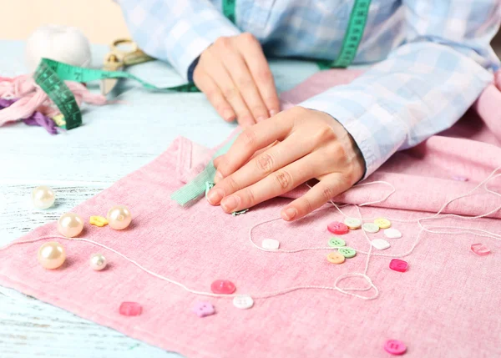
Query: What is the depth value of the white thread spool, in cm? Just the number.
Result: 108.6
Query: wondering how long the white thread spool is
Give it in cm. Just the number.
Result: 8.0
